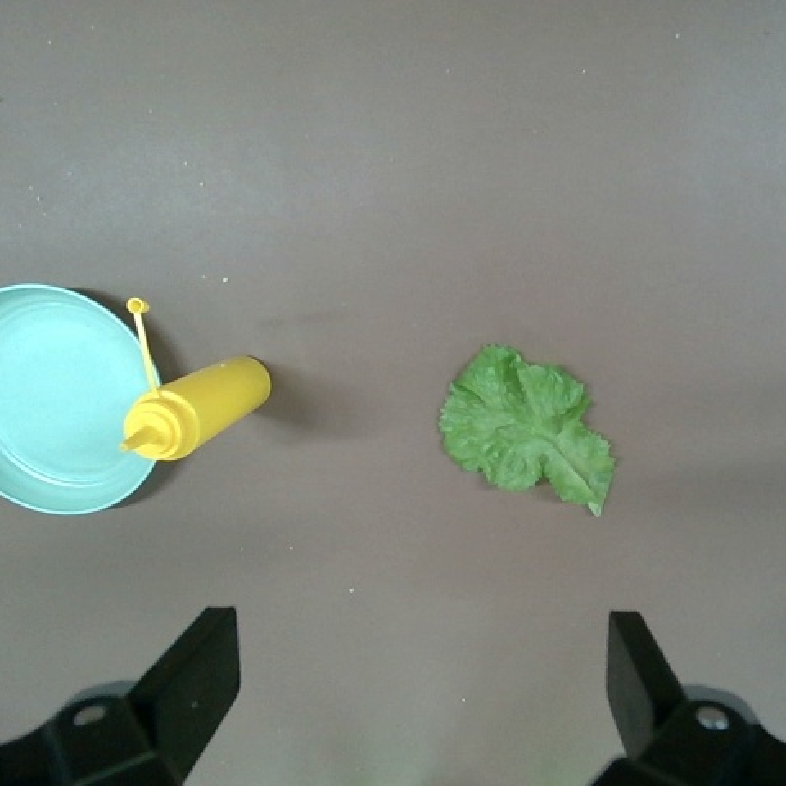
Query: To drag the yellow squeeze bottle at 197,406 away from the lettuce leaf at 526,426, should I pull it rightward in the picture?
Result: no
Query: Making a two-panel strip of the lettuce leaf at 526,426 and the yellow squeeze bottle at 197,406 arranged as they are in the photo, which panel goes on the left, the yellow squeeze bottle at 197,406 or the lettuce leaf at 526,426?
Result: the yellow squeeze bottle
